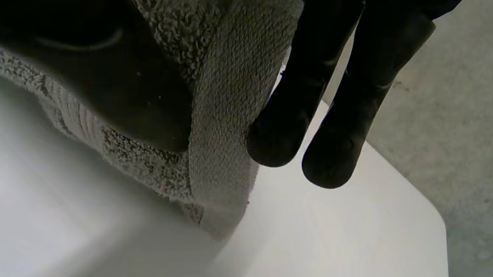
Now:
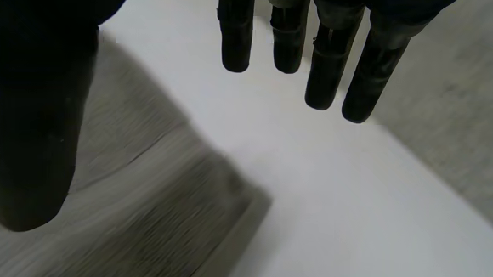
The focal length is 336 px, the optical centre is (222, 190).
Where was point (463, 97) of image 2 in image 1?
[407, 91]
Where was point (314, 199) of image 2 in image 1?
[285, 171]
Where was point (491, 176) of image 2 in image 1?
[430, 160]
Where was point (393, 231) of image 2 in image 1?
[350, 201]
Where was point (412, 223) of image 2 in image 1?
[366, 197]
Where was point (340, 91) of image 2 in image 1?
hidden
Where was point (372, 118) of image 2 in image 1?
hidden
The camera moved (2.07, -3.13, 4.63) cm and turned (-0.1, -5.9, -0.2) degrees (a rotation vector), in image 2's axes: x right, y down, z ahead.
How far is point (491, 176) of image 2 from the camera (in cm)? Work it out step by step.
Match in image 1: (430, 160)
Lens distortion: small
Corrected for the turn = (430, 160) rotated by (0.1, 5.9, 0.2) degrees = (481, 158)
Disparity in y = 158 - 176 = -18 px
Pixels from centre = 158 - 190 = -32 px
Depth = (focal length * move down - pixels from centre * move ahead) / disparity = (336 * (-3.13) - (-32) * 4.63) / (-18) = (-1051.68 - (-148.16)) / (-18) = -903.52 / (-18) = 50.2 cm
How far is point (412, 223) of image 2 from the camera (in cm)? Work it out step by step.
Match in image 1: (366, 197)
Lens distortion: small
Corrected for the turn = (366, 197) rotated by (0.1, 5.9, 0.2) degrees = (409, 197)
Disparity in y = 197 - 223 = -26 px
Pixels from centre = 197 - 190 = 7 px
Depth = (focal length * move down - pixels from centre * move ahead) / disparity = (336 * (-3.13) - 7 * 4.63) / (-26) = (-1051.68 - 32.41) / (-26) = -1084.09 / (-26) = 41.7 cm
